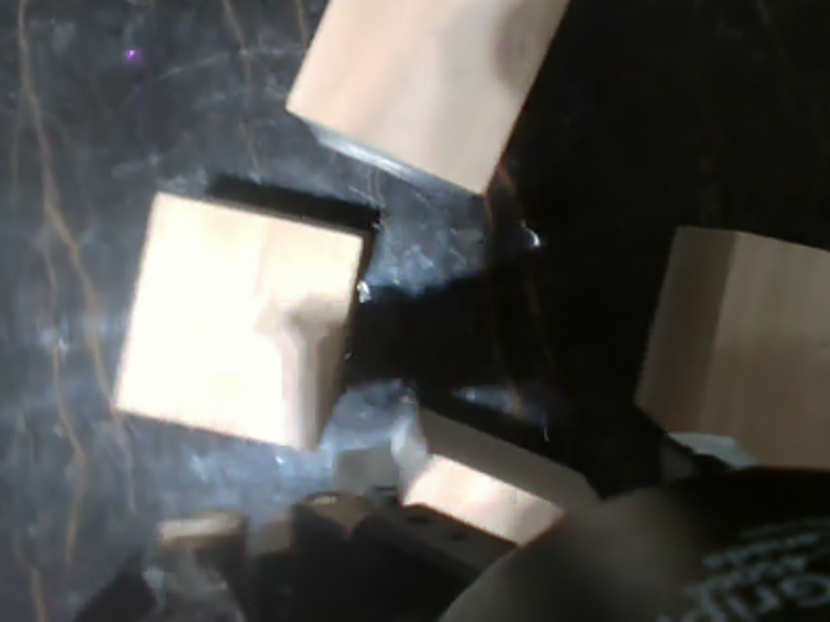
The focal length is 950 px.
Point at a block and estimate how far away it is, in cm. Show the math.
Location: (440, 22)
Edge pixels: (327, 10), (523, 96)
Size in the image = √((523 - 327)² + (96 - 10)²) = 214 px
Real size ≈ 5.7 cm
Depth = focal length × real size / size in the image = 950 × 5.7 / 214 = 25.3 cm
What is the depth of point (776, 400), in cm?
25.5
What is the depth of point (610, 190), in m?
0.312
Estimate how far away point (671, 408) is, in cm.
27.7
